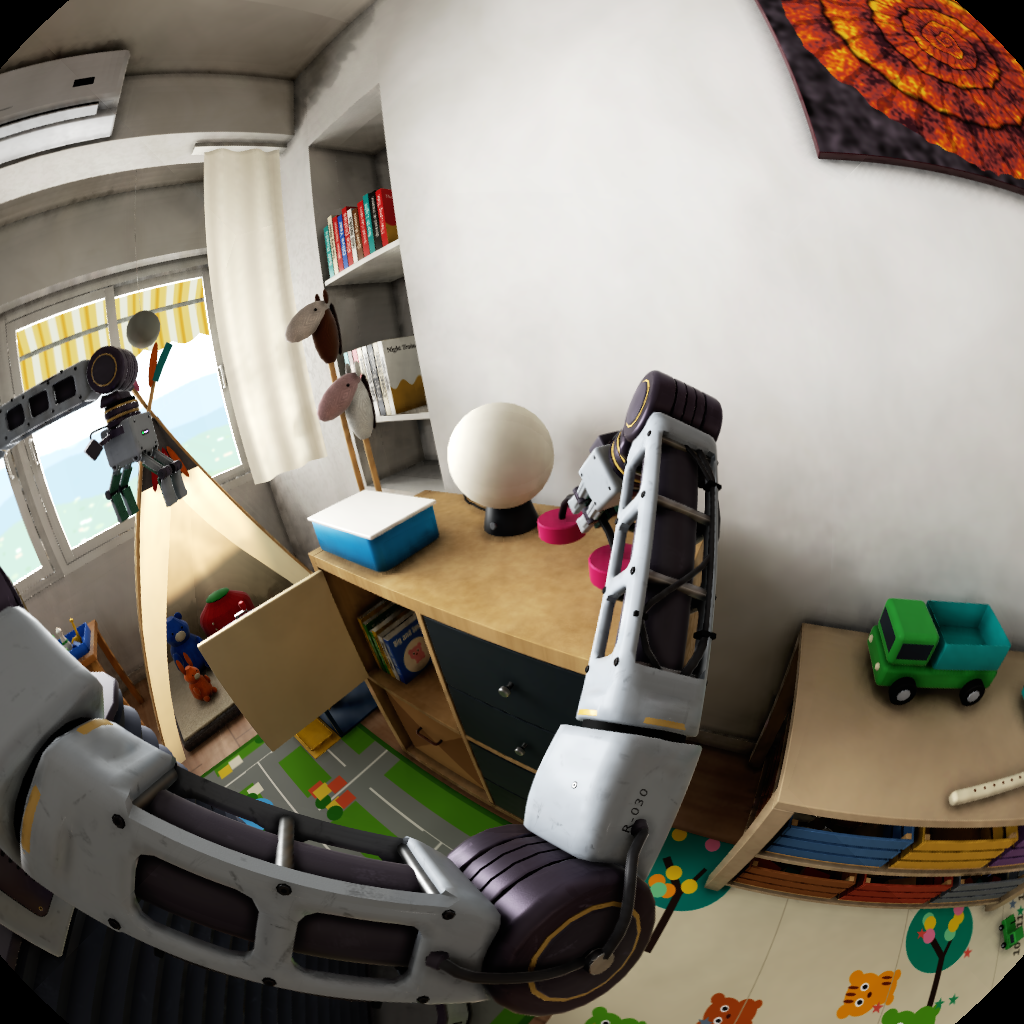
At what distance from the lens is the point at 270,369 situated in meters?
1.245

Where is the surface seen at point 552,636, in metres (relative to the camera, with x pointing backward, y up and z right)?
(-0.516, -0.163, 0.053)

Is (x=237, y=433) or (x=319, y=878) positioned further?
(x=237, y=433)

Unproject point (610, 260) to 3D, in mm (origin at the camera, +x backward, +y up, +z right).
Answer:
(-670, 486, 190)

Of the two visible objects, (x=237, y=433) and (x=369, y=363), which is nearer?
(x=369, y=363)

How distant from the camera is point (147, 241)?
1.141 metres

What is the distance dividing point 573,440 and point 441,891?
33.69 inches

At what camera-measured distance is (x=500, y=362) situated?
3.008ft

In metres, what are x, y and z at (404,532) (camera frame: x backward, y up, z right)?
(-0.761, -0.039, -0.205)

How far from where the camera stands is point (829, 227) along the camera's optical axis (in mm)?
412

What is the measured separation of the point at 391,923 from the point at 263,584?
2.417 meters

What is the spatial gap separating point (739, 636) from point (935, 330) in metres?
0.777

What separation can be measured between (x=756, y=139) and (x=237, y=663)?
1415mm

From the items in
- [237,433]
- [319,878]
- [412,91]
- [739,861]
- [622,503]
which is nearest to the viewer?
[319,878]

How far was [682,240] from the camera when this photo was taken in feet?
1.893

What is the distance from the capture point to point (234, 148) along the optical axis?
32.88 inches

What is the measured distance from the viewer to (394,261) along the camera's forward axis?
1.099 meters

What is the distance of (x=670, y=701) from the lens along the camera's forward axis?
0.203 meters

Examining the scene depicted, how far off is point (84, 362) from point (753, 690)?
1.513 metres

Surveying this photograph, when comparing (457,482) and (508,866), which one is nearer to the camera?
(508,866)

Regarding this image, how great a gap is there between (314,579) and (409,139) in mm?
1170

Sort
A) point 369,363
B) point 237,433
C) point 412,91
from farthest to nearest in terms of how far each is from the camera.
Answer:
point 237,433 > point 369,363 > point 412,91

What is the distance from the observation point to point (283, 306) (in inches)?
49.09
